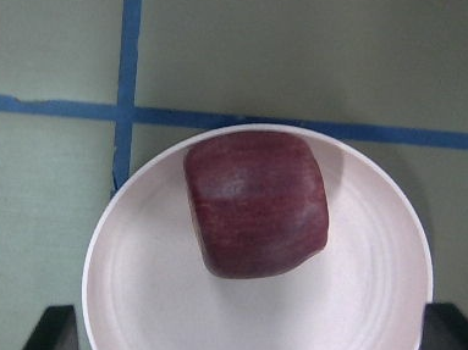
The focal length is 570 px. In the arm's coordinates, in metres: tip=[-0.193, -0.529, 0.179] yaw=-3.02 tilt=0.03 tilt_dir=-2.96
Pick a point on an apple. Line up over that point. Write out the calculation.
Apple: at (258, 205)
Going straight down, the gripper lands at: (229, 226)
Error right in the image ≈ 0.013 m
Error up in the image ≈ 0.008 m
Image right, in the arm's axes = (cos(yaw), sin(yaw)) = (cos(-3.02), sin(-3.02)) = (-0.993, -0.121)
Image up, in the arm's axes = (-sin(yaw), cos(yaw)) = (0.121, -0.993)
Move = error right × image right + error up × image up = 0.013 × (-0.993, -0.121) + 0.008 × (0.121, -0.993) = (-0.012, -0.010) m
New position = tip + move = (-0.193, -0.529) + (-0.012, -0.010) = (-0.205, -0.539) m
Distance to move = √((-0.012)² + (-0.010)²) = 0.016 m
Lined up before moving (within 0.02 m)? 0.016 < 0.02, so yes
